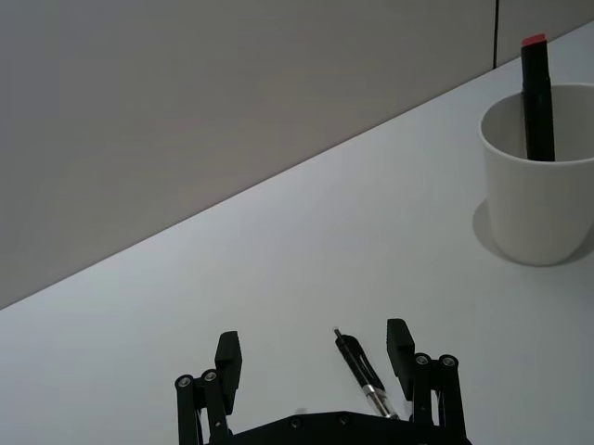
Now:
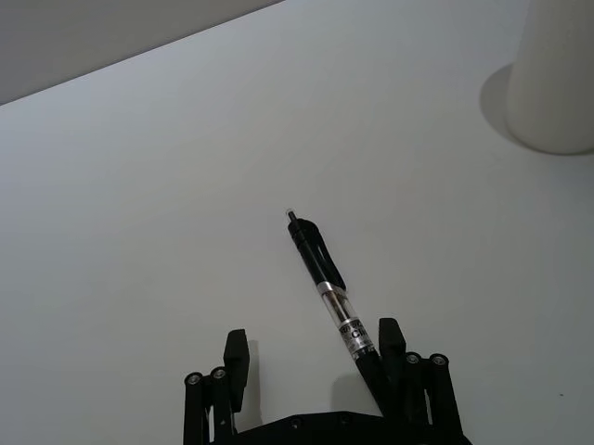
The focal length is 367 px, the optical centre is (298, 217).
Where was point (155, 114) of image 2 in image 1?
[227, 256]
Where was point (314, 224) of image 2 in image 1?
[355, 338]
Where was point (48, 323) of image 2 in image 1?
[162, 428]
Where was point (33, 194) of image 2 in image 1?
[143, 325]
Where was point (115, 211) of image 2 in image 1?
[204, 336]
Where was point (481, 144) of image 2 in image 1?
[477, 262]
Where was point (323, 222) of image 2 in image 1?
[361, 336]
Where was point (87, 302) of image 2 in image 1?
hidden
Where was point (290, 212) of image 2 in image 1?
[335, 330]
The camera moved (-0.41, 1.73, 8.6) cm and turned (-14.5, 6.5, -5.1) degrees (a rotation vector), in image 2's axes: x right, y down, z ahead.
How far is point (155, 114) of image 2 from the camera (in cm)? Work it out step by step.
In image 1: (227, 256)
Lens distortion: small
With the camera's turn undone = (227, 256) rotated by (14.5, -6.5, 5.1) degrees = (183, 154)
Parallax in y = 154 - 114 = 40 px
Pixels from centre = 154 - 217 = -63 px
Depth = (focal length · move down - pixels from centre · move ahead) / parallax = (367 · 1.73 - (-63) · 8.6) / 40 = (634.91 - (-541.8)) / 40 = 1176.71 / 40 = 29.4 cm
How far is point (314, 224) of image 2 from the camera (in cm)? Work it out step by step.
In image 1: (355, 338)
Lens distortion: small
With the camera's turn undone = (355, 338) rotated by (14.5, -6.5, 5.1) degrees = (305, 243)
Parallax in y = 243 - 224 = 19 px
Pixels from centre = 243 - 217 = 26 px
Depth = (focal length · move down - pixels from centre · move ahead) / parallax = (367 · 1.73 - 26 · 8.6) / 19 = (634.91 - 223.6) / 19 = 411.31 / 19 = 21.6 cm
